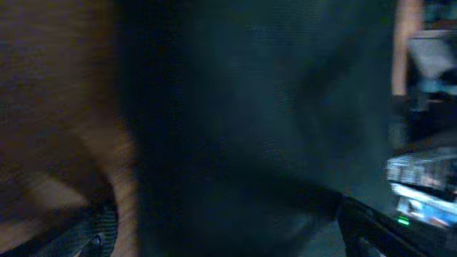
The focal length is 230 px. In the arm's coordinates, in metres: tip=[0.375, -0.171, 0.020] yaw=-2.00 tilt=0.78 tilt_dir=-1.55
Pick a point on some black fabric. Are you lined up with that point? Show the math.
Black fabric: pixel (255, 75)
Going straight down, the gripper lands at: (202, 196)
Gap right in the picture ≈ 0.035 m
Gap up in the picture ≈ 0.058 m
Picture right, in the arm's axes = (cos(yaw), sin(yaw)) = (cos(-2.00), sin(-2.00)) = (-0.416, -0.909)
Picture up, in the arm's axes = (-sin(yaw), cos(yaw)) = (0.909, -0.416)
Move = gap right · picture right + gap up · picture up = 0.035 · (-0.416, -0.909) + 0.058 · (0.909, -0.416) = (0.038, -0.056) m
Target = tip + move = (0.375, -0.171) + (0.038, -0.056) = (0.413, -0.227) m
Length of the move = √(0.038² + (-0.056)²) = 0.068 m
Lined up (within 0.02 m)? 0.068 ≥ 0.02, so no
